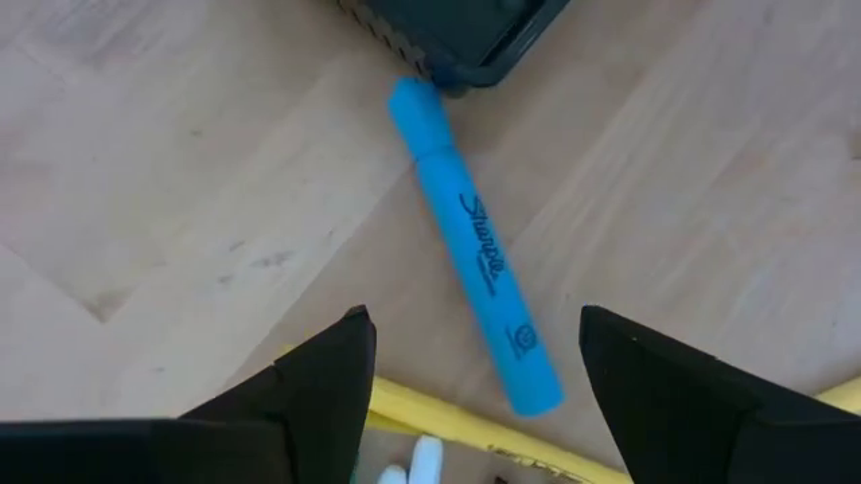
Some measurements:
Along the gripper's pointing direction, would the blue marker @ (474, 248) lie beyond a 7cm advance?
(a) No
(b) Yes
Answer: (a)
